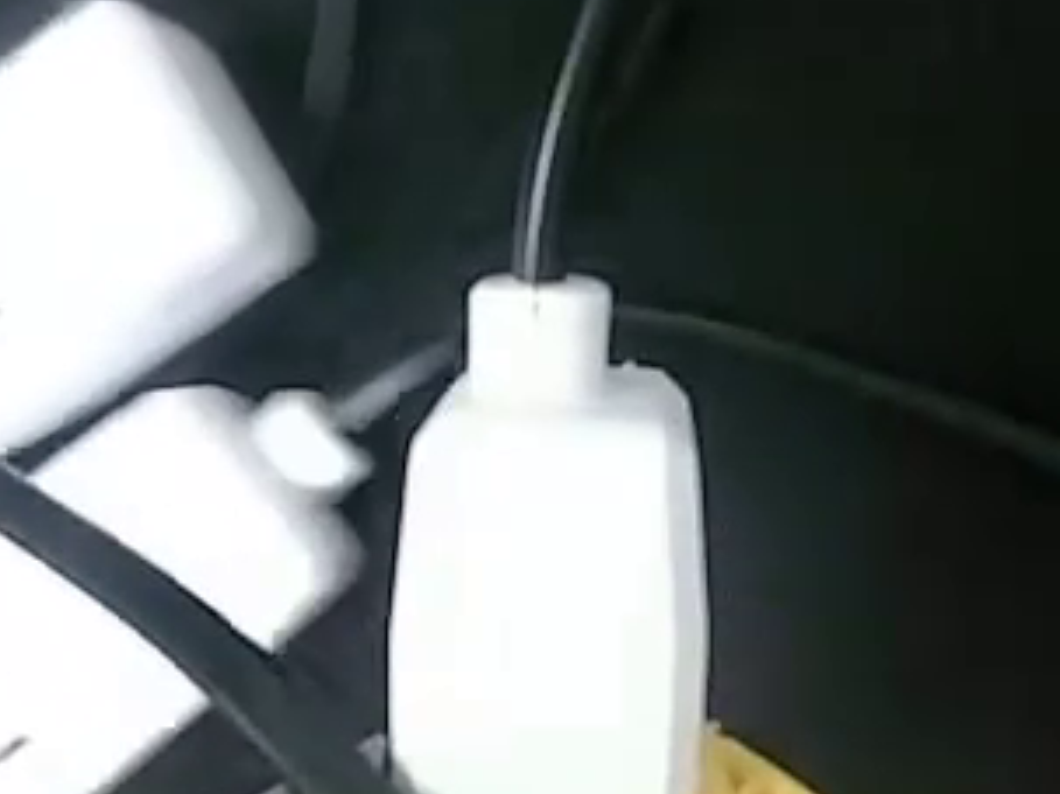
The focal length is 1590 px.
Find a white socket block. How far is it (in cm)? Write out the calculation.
Position in the image: (540, 669)
Edge pixels: (390, 687), (704, 687)
Size in the image = 704 - 390 = 314 px
Physical size ≈ 2.5 cm
Distance from the camera = focal length * physical size / size in the image = 1590 * 2.5 / 314 = 12.7 cm
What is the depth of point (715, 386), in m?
0.177
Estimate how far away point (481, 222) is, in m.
0.177
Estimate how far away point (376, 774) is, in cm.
11.7
